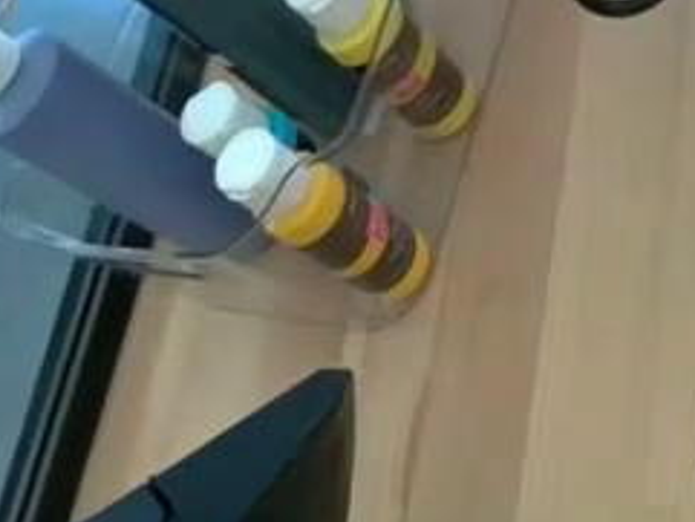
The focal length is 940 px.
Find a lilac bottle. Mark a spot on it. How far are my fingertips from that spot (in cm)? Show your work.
Where the fingertips would meet: pixel (530, 411), depth ≈ 11.0 cm
Lilac bottle: pixel (67, 119), depth ≈ 36.2 cm
Forward = object depth - fingertip depth = 36.2 - 11.0 = 25.2 cm
Right of the fingertips ≈ -15.7 cm
Down from the fingertips ≈ -6.9 cm
Distance = sqrt(forward^2 + right^2 + down^2) = sqrt(25.2^2 + (-15.7)^2 + (-6.9)^2) = 30.5 cm
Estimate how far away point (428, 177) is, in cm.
41.9
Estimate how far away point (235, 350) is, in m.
0.439
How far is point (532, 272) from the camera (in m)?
0.372
